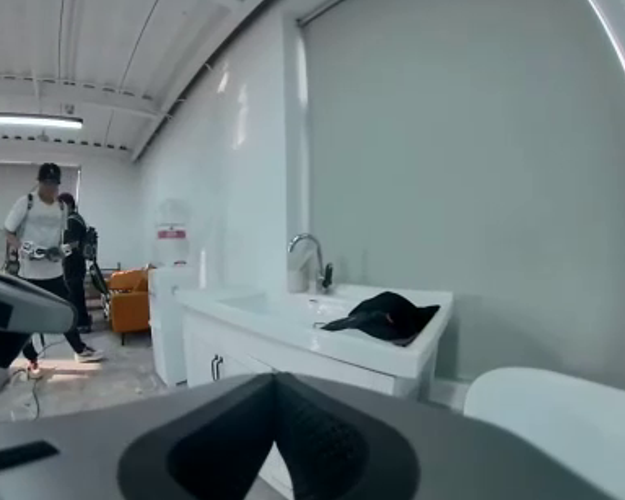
**Question:** the point at (x=121, y=328) or the point at (x=293, y=98) nearer to camera
Answer in a sentence.
**Answer:** Out of the point at (x=121, y=328) and the point at (x=293, y=98), closest to the camera is the point at (x=293, y=98).

**Question:** Report the depth value at the point at (x=358, y=46). Roughly is fine. Answer in a sentence.
**Answer:** The point at (x=358, y=46) has a depth from the camera of 1.2 m.

**Question:** Estimate the distance from the camera to the point at (x=165, y=355). Roughly is fine. Answer in a sentence.
**Answer:** The point at (x=165, y=355) has a depth from the camera of 1.4 m.

**Question:** How much is the distance from the point at (x=165, y=355) to the point at (x=358, y=46)? Roughly is fine. Answer in a sentence.
**Answer:** A string stretched from the point at (x=165, y=355) to the point at (x=358, y=46) would measure 2.3 m.

**Question:** Find the distance between the point at (x=352, y=25) and the camera. Roughly is fine. Answer in a sentence.
**Answer:** From the viewpoint of this photo, the point at (x=352, y=25) is 1.2 m away.

